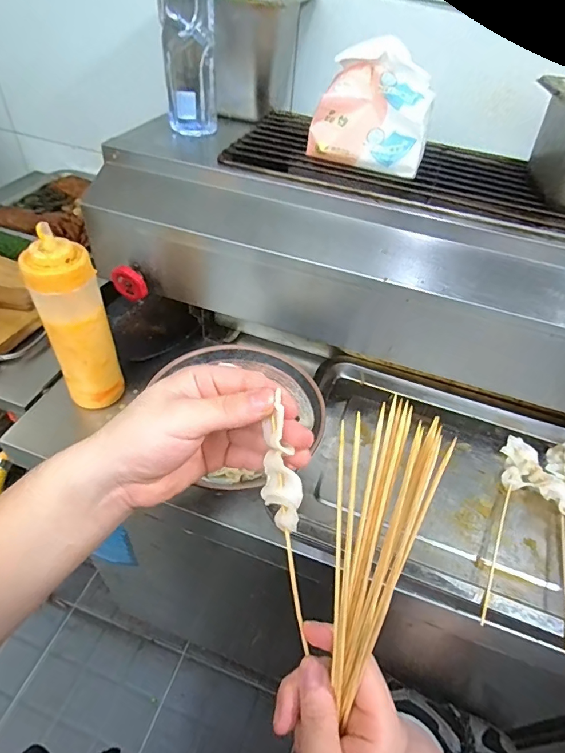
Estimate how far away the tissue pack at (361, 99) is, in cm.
48.8
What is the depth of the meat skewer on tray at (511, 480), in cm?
45.4
